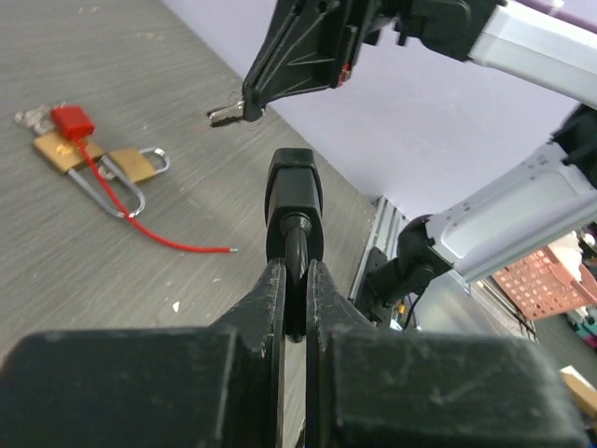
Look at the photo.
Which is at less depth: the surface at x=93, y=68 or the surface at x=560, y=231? The surface at x=93, y=68
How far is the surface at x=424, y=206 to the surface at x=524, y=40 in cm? 55.7cm
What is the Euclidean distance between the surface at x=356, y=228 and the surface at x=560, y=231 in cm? 44.4cm
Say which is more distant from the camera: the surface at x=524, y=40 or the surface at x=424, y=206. The surface at x=424, y=206
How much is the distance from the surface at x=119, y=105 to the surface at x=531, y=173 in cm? 55.3cm
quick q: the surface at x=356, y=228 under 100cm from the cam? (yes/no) Yes
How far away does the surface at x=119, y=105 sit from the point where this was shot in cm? 50.9cm
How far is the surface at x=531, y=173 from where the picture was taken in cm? 44.9cm
